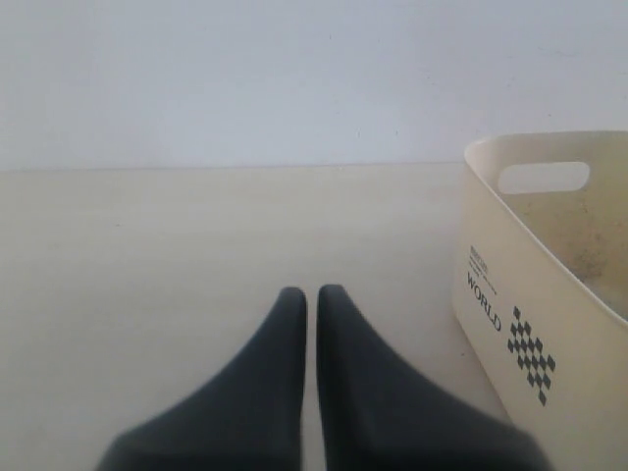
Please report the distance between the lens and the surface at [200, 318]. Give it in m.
Roughly 0.422m from the viewpoint.
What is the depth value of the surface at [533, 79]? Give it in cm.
Estimated at 65.0cm.
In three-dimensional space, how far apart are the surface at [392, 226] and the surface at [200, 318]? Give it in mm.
Estimated: 242mm.
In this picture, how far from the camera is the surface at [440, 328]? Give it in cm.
I'd say 40.4cm.
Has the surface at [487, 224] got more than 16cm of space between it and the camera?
yes
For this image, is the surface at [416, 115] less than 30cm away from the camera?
no
